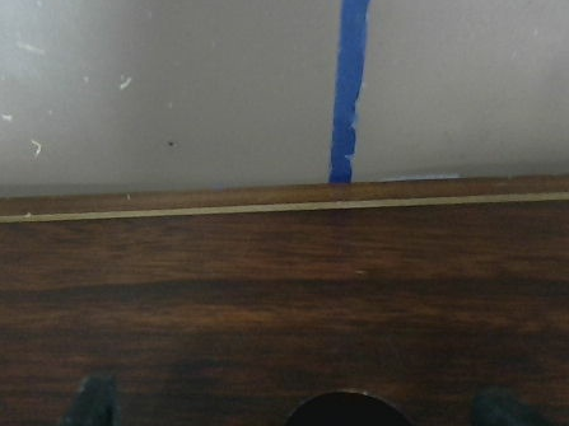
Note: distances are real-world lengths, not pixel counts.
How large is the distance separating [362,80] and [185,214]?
86 millimetres

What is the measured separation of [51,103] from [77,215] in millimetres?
46

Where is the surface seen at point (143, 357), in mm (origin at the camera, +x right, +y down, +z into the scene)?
(-44, 45, 183)

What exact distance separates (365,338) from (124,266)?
0.300 ft

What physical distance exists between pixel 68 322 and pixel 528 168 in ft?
0.633

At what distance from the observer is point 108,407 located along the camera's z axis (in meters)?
0.132

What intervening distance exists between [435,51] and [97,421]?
0.553ft

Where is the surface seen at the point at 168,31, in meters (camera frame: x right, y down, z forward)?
(-0.041, -0.064, 0.210)

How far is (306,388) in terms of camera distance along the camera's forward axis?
0.174 metres

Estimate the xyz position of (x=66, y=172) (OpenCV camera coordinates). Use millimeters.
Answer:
(-92, -17, 248)

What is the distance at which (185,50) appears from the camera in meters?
0.215

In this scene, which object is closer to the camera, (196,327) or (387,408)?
(387,408)

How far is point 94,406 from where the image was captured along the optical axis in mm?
122

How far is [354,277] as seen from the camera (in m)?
0.209

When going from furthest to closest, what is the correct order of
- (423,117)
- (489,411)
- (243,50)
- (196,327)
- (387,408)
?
1. (423,117)
2. (243,50)
3. (196,327)
4. (387,408)
5. (489,411)

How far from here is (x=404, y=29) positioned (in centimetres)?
21.3

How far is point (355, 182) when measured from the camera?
0.256 m

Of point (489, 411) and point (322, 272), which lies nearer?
point (489, 411)

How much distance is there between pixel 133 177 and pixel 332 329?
4.46 inches

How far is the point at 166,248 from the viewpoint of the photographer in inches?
8.80

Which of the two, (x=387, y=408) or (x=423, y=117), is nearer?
(x=387, y=408)

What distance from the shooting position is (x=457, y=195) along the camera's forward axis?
244mm

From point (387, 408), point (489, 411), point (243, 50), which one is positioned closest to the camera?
point (489, 411)
